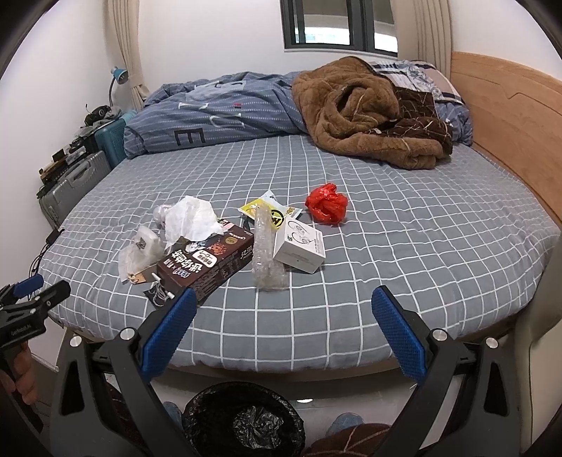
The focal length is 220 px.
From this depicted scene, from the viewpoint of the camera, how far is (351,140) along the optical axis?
690 millimetres

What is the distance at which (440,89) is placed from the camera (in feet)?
2.500

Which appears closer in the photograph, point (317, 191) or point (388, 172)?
point (317, 191)

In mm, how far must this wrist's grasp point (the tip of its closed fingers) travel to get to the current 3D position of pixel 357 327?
197

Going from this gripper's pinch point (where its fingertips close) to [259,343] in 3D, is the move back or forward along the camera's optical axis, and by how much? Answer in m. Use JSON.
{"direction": "forward", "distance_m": 0.134}

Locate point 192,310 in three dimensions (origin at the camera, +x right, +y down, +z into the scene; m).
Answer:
(-0.050, 0.044, 0.102)

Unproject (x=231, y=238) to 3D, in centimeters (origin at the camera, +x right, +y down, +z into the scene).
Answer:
(-8.9, 1.6, 34.6)

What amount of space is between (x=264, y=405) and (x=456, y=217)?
763 millimetres

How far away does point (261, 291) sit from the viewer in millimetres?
310

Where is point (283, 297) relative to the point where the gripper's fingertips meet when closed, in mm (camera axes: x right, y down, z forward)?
(-6, 62, 172)

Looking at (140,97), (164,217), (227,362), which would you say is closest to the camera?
(227,362)

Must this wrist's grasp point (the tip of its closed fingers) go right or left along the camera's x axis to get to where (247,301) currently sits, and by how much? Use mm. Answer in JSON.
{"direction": "left", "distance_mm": 58}

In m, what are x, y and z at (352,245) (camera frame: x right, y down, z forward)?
(0.121, 0.030, 0.382)

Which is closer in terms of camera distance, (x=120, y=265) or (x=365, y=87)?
(x=120, y=265)

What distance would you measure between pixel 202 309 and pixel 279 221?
22.3cm

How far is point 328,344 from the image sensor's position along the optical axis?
0.263 m

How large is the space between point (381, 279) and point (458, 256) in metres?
0.186

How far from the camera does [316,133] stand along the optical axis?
0.775 meters

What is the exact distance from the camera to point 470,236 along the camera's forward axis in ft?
1.175

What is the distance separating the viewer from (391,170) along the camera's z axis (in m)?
0.606

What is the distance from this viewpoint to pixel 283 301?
29.7cm

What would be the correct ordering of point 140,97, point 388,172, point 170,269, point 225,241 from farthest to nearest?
point 140,97, point 388,172, point 225,241, point 170,269

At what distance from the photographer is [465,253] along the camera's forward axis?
325mm

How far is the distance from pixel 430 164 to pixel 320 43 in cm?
103.1

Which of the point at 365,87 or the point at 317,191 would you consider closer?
the point at 317,191

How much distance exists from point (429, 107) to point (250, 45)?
1.066 meters

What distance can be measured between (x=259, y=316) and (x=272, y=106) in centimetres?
86.4
